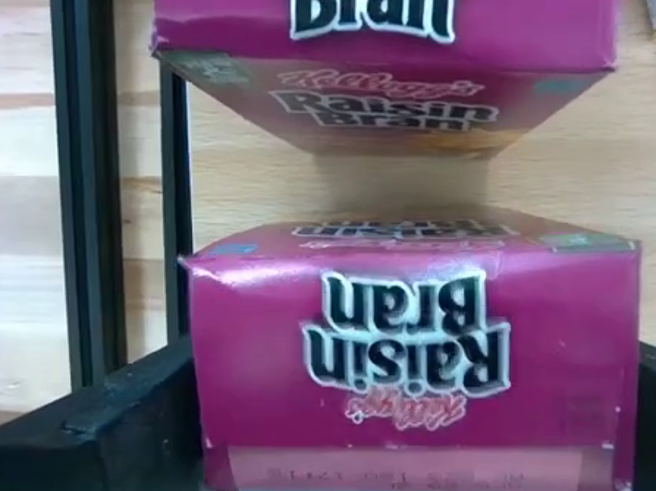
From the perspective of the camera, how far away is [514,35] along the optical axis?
2.62 inches

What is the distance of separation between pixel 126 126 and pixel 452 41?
0.231 m

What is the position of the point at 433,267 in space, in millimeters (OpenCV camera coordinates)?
(16, 3, 70)

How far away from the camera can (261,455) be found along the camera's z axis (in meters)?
0.077

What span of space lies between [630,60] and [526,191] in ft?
0.201

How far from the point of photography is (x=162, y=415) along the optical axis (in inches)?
2.94

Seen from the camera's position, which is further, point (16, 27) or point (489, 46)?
point (16, 27)

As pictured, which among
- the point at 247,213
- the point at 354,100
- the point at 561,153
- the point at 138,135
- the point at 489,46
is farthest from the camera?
the point at 138,135

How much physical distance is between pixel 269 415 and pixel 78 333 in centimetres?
21.6

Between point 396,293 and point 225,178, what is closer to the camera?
point 396,293

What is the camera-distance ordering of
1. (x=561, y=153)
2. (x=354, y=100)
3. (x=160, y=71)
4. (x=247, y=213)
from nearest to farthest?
(x=354, y=100) < (x=561, y=153) < (x=247, y=213) < (x=160, y=71)

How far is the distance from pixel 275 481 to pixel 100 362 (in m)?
0.211

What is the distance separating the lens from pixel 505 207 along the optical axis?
183mm

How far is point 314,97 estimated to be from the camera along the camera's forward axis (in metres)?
0.097

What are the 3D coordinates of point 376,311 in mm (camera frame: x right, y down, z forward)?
(7, 10, 72)

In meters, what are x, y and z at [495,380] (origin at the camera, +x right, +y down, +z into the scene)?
(0.026, 0.021, 0.071)

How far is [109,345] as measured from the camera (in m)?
0.259

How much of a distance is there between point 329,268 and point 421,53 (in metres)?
0.035

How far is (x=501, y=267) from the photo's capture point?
0.228 feet

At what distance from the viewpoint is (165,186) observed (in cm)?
23.9

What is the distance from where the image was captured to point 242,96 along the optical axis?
10.0 cm

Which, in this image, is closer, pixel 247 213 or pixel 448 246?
pixel 448 246

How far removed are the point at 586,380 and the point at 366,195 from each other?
13.3 cm
